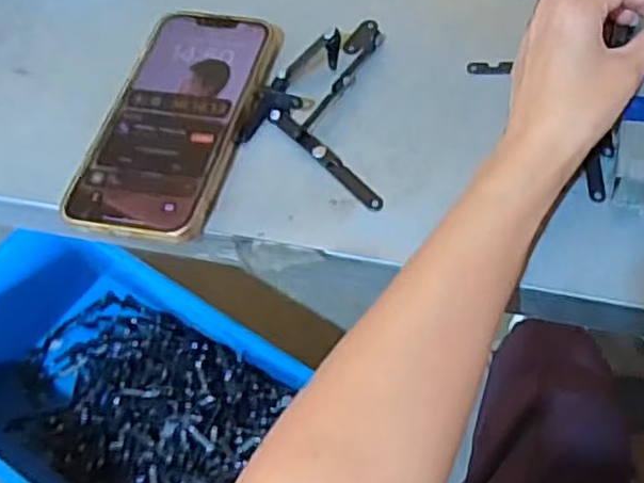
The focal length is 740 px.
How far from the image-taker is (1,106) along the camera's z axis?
1.568 feet

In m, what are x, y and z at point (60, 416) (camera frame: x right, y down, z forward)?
(-0.370, 0.251, 1.257)

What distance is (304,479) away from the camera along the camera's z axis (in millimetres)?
292

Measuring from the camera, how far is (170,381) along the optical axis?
1198 mm

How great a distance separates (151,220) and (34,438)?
3.101 ft

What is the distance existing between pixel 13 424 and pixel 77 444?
0.364ft

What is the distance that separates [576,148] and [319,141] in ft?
0.476

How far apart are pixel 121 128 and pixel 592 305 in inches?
10.66

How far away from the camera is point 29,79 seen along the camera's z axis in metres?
0.486

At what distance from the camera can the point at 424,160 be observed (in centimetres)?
40.2

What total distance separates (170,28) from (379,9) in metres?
0.127

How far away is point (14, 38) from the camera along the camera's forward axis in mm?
510

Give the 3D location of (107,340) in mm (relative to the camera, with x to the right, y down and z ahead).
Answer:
(-324, 149, 1312)

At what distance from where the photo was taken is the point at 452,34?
0.440 m

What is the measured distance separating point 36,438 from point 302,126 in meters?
0.971

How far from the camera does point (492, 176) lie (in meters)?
0.341

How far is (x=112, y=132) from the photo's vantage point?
43.7 cm

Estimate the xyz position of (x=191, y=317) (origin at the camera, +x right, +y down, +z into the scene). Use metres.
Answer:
(-0.188, 0.111, 1.248)
